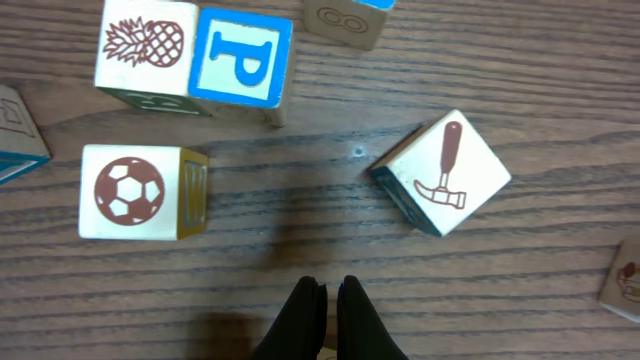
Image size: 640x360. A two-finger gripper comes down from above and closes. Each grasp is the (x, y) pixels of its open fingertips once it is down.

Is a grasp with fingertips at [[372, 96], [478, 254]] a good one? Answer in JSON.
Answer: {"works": true}

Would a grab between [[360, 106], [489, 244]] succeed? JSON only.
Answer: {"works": true}

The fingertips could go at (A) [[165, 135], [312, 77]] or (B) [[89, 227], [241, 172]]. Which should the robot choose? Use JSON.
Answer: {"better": "B", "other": "finger_hits_object"}

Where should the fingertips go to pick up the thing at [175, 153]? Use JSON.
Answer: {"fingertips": [[69, 145], [252, 250]]}

